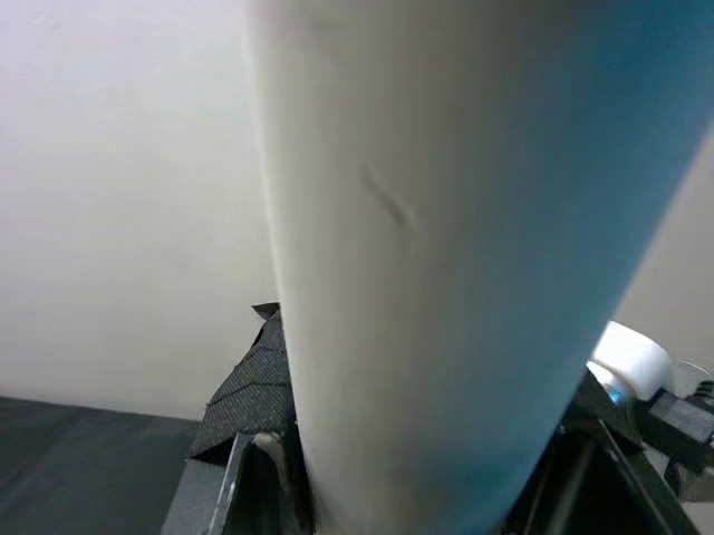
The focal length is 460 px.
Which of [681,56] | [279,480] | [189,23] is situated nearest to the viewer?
[681,56]

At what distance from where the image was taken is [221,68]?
41.0 centimetres

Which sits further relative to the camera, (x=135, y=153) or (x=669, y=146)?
(x=135, y=153)

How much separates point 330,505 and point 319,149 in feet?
0.166

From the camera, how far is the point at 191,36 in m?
0.401

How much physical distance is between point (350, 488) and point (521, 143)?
0.164 feet

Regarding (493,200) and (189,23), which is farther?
(189,23)

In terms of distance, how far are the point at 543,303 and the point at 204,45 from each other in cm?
43.6

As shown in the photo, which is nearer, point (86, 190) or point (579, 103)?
point (579, 103)

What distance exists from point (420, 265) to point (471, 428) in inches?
1.04

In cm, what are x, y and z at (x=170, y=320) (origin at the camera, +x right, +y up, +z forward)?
(-20.4, -6.0, 48.8)

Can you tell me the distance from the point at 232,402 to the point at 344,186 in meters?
0.039

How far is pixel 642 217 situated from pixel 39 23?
51.0 cm

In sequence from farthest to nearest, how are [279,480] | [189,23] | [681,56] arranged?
[189,23]
[279,480]
[681,56]

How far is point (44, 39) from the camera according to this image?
1.313ft

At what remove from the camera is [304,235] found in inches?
2.11

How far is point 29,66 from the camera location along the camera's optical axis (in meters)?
0.407

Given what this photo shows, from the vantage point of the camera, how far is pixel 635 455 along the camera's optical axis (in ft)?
0.213

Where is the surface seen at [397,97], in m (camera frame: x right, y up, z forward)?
(0.004, 0.016, 0.044)

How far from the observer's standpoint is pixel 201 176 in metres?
0.438

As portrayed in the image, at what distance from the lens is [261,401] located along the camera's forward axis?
6.6 cm

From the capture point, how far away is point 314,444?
0.062 metres

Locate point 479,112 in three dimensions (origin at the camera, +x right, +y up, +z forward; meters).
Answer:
(0.012, 0.015, 0.043)
